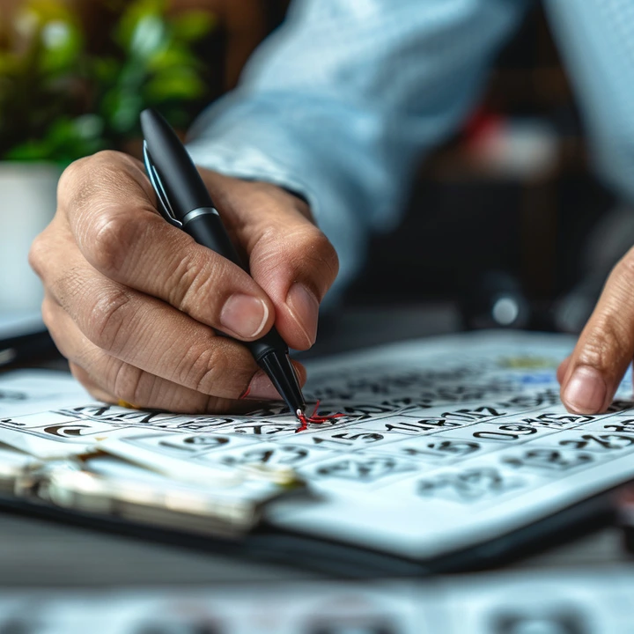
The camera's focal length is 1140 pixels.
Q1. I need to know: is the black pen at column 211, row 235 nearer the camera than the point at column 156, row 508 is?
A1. no

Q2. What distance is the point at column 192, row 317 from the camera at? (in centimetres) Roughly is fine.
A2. 41 centimetres

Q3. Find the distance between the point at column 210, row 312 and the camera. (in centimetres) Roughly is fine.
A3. 40 centimetres

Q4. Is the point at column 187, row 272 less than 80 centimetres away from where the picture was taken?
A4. yes

